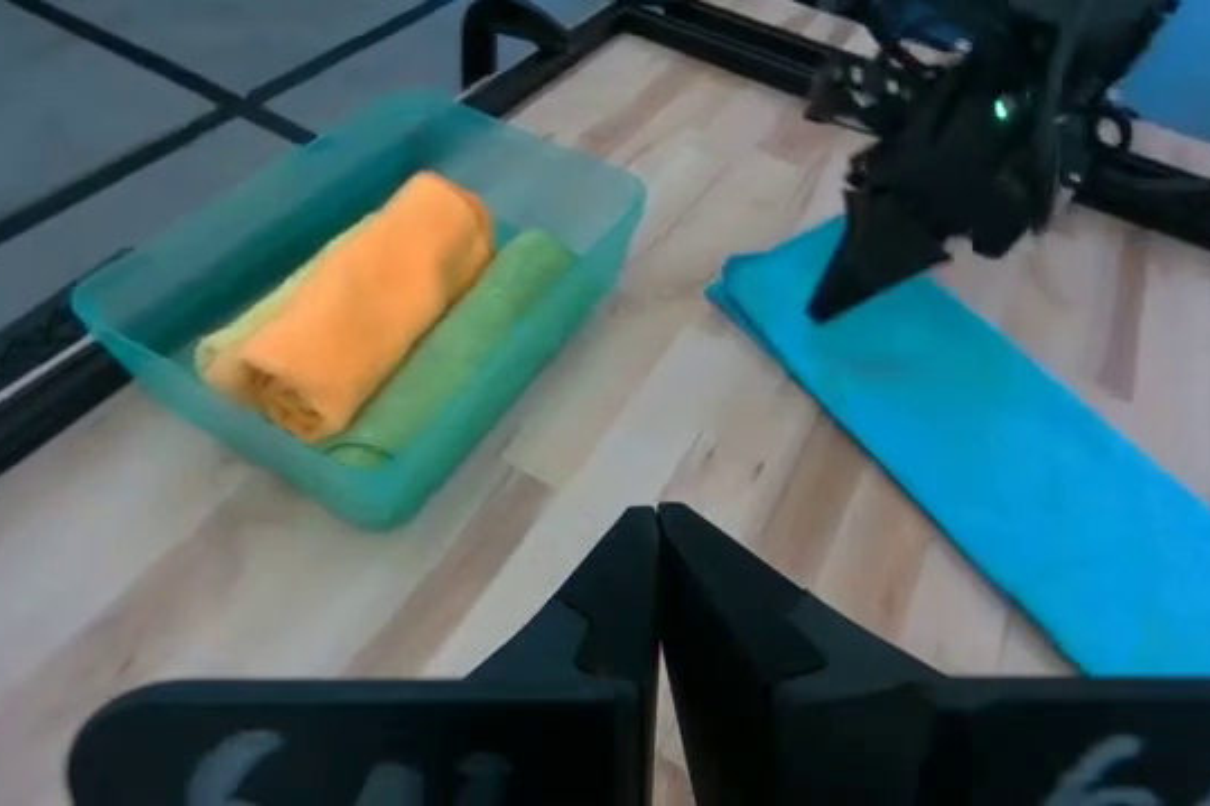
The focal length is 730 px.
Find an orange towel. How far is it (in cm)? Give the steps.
Pixel: (386, 280)
Edge pixels: (315, 257), (412, 344)
Apparent span = √((412 − 315)² + (344 − 257)²) = 130 px
True span ≈ 6.3 cm
Depth = focal length × true span ÷ apparent span = 730 × 6.3 ÷ 130 = 35.4 cm
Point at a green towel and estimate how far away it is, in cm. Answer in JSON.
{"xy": [529, 265], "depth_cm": 39.4}
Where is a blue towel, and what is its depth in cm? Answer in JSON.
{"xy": [1157, 596], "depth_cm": 36.8}
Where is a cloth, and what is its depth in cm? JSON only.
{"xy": [222, 350], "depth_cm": 33.0}
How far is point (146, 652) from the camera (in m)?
0.30
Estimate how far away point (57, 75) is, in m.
2.06
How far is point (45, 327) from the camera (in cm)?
76.2
